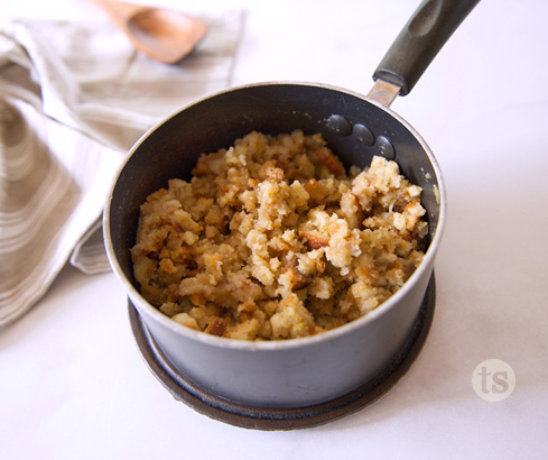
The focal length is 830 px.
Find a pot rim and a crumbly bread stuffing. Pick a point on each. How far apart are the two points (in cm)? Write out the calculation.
Pot rim: at (302, 340), depth ≈ 37.8 cm
Crumbly bread stuffing: at (277, 240), depth ≈ 45.7 cm
Gap across the image ≈ 4.6 cm
Depth gap = 45.7 − 37.8 = 7.9 cm
Distance = √(gap across the image² + depth gap²) = √(4.6² + 7.9²) = 9.1 cm
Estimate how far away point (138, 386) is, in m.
0.482
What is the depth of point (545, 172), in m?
0.539
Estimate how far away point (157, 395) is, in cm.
47.6
